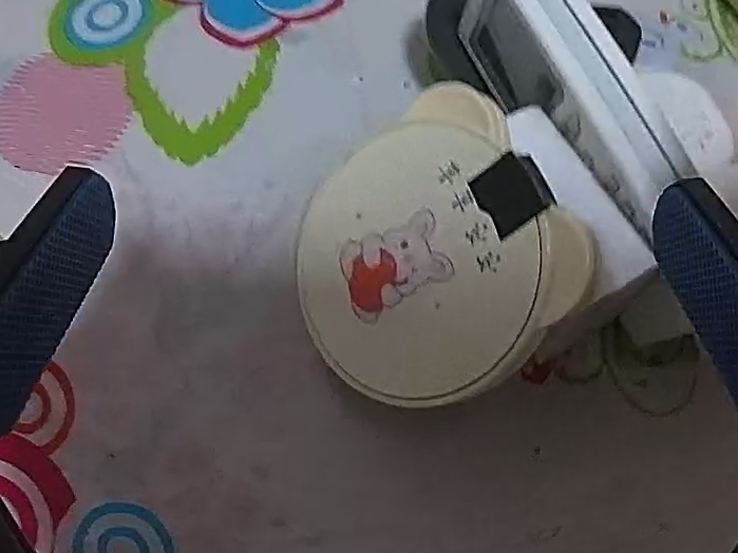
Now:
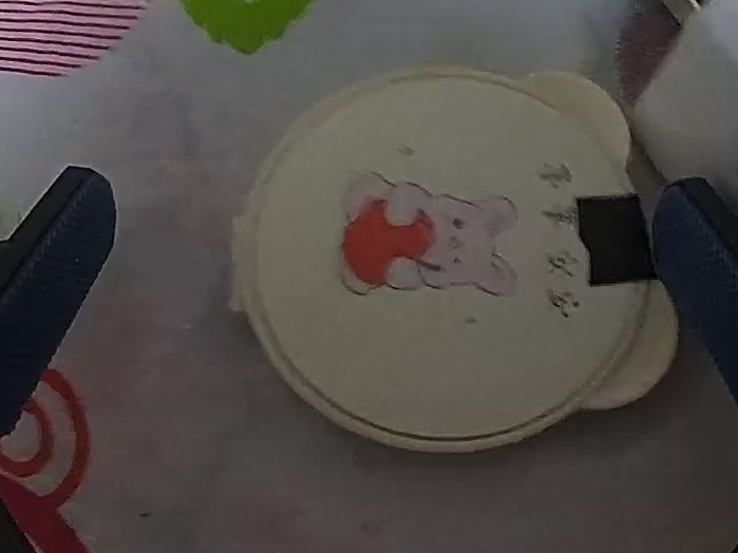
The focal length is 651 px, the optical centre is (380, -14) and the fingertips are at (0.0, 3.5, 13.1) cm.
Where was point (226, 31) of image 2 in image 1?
[177, 150]
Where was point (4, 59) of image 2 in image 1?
[22, 161]
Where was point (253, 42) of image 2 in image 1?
[195, 159]
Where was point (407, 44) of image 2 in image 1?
[298, 163]
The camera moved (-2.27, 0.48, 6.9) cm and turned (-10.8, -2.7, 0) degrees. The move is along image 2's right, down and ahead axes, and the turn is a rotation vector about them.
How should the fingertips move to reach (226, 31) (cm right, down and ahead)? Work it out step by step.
In image 1: (177, 150)
Lens distortion: too large to triangulate
Estimated depth ~ 14.5 cm
Right of the camera = (x - centre x) * depth / focal length = (226 - 380) * 14.5 / 651 = -3.4 cm
Down from the camera = (y - centre y) * depth / focal length = (31 - (-14)) * 14.5 / 651 = 1.0 cm
Offset = (right, down, depth) - fingertips = (-3.4, 1.0, 14.5) - (0.0, 3.5, 13.1) = (-3.4, -2.5, 1.4) cm
Between the fingers? no
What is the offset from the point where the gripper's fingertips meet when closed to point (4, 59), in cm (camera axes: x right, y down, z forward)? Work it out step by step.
In image 1: (22, 161)
Lens distortion: too large to triangulate
Estimated depth ~ 13.7 cm
Right of the camera ~ -9.0 cm
Down from the camera ~ 1.8 cm
Offset = (right, down, depth) - fingertips = (-9.0, 1.8, 13.7) - (0.0, 3.5, 13.1) = (-9.0, -1.7, 0.6) cm
Between the fingers? no
